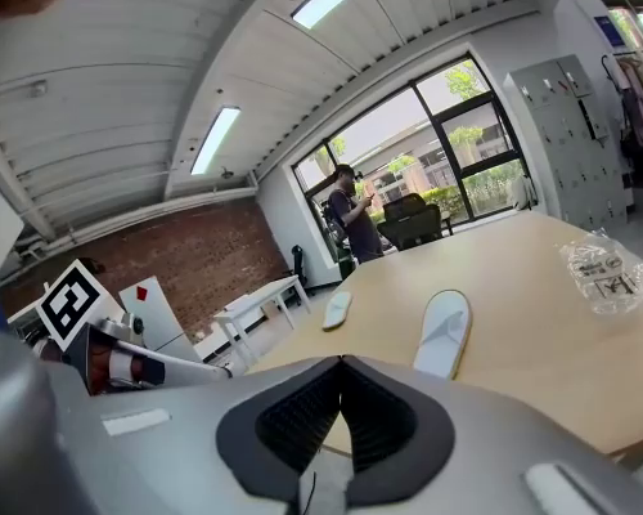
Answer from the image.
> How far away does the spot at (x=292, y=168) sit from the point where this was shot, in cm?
367.6 cm
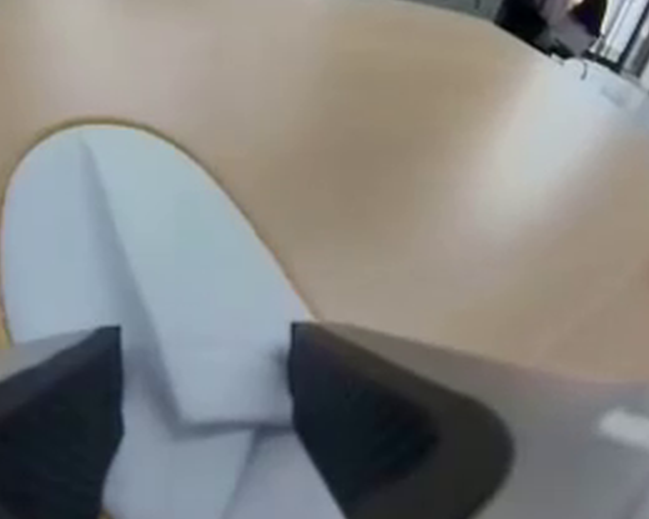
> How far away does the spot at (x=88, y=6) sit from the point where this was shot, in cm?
25.5 cm
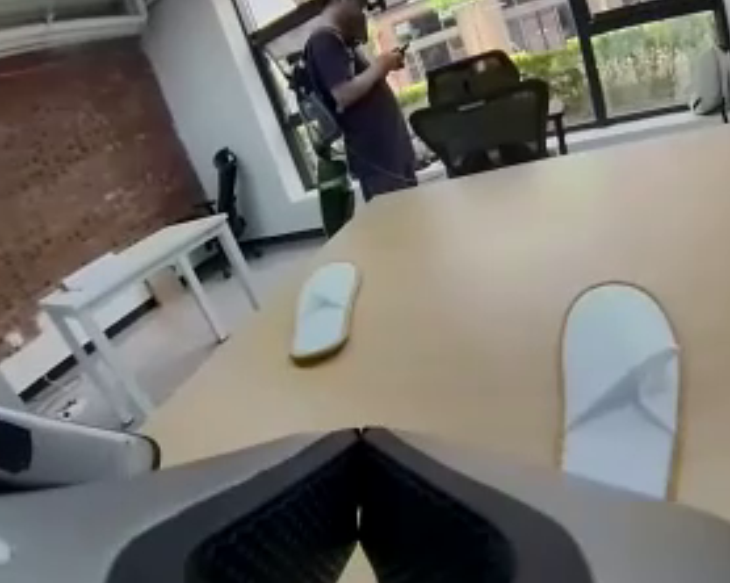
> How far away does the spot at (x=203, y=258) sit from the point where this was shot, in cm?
373.4 cm
